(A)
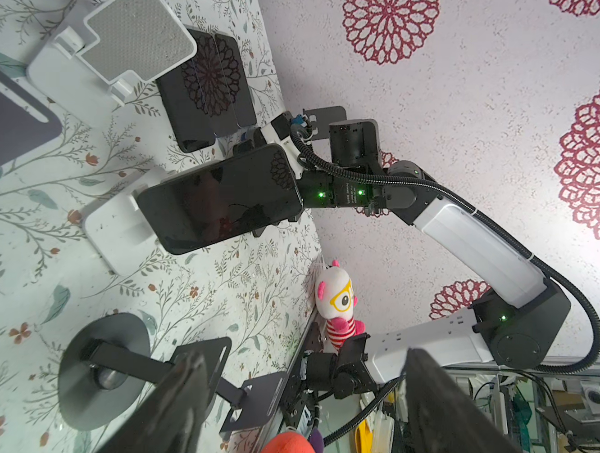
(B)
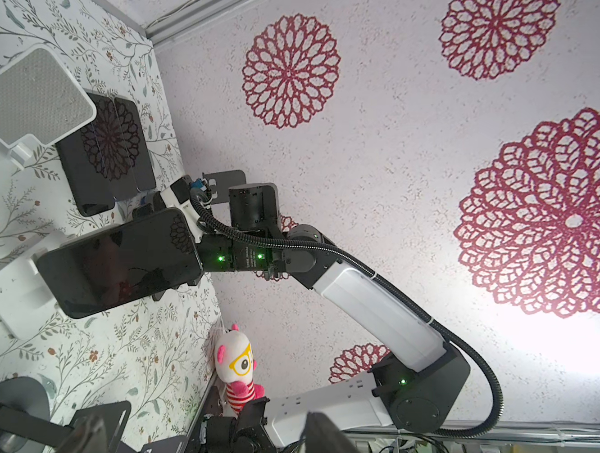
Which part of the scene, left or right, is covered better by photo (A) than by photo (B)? left
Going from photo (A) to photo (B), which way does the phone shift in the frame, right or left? left
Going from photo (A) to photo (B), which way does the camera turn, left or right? right
